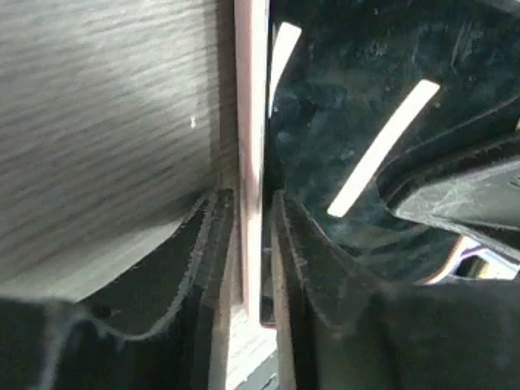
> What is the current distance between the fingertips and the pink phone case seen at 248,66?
1.7 inches
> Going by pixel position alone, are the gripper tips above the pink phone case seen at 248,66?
no
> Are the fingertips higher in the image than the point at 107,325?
yes
